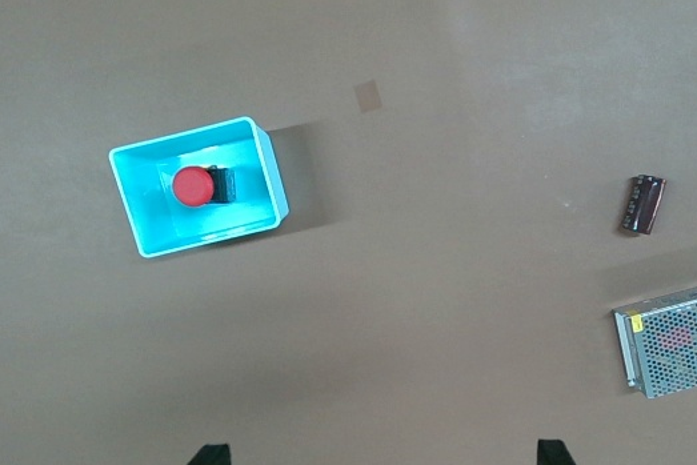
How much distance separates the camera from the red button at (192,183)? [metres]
0.484 m

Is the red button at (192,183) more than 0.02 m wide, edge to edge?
yes

